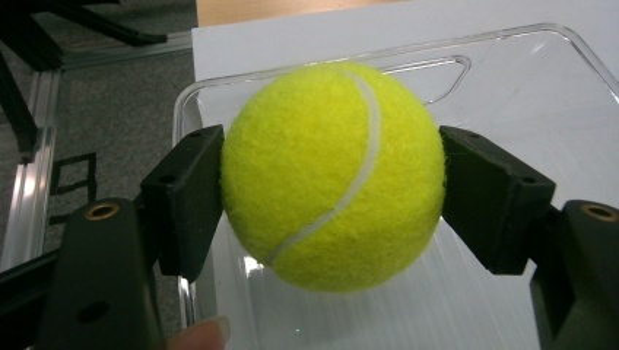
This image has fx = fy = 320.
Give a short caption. Robot gripper holding a tennis ball
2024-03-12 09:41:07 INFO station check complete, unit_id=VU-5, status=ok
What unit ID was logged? The logged unit ID is VU-5.
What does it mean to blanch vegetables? Boil briefly, then chill in ice water
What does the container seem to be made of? Clear plastic
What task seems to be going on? Gripping a ball over a bin
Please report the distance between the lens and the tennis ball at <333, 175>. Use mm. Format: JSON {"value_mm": 80}
